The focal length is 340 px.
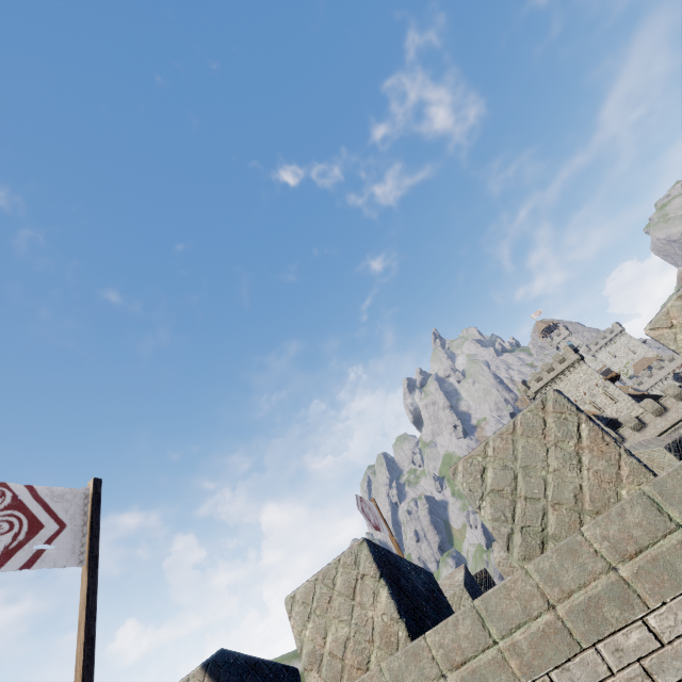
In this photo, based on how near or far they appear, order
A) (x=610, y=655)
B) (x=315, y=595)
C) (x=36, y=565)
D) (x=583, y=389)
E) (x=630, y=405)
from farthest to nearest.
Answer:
(x=583, y=389) > (x=630, y=405) > (x=36, y=565) > (x=315, y=595) > (x=610, y=655)

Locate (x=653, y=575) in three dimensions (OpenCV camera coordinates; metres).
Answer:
(2.10, 1.58, 2.29)

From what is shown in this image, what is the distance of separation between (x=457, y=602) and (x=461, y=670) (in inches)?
396

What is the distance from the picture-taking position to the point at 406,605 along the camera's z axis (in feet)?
11.4

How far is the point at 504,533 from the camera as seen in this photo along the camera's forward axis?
3.07 metres

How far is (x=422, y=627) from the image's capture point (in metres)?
3.42

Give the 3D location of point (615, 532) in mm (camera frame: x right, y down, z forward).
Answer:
(1990, 1387, 2473)

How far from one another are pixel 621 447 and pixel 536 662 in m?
1.76

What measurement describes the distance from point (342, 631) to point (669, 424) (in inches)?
2180

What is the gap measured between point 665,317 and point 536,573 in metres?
2.59

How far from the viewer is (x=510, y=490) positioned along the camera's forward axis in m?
3.17

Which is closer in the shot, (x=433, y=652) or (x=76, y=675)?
(x=433, y=652)

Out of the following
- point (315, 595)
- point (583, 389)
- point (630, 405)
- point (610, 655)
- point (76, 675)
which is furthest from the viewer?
point (583, 389)

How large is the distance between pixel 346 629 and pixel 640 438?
179 feet

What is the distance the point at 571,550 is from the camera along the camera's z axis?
257 cm

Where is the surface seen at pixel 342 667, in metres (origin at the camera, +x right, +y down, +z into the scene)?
(0.02, 3.28, 3.42)

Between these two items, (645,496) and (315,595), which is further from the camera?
(315,595)

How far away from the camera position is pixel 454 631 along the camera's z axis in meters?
2.79

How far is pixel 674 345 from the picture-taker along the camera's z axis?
3178 mm

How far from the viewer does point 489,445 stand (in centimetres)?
341

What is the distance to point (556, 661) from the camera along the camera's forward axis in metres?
2.40

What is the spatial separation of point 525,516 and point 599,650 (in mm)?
907

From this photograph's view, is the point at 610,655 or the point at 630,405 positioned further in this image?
the point at 630,405
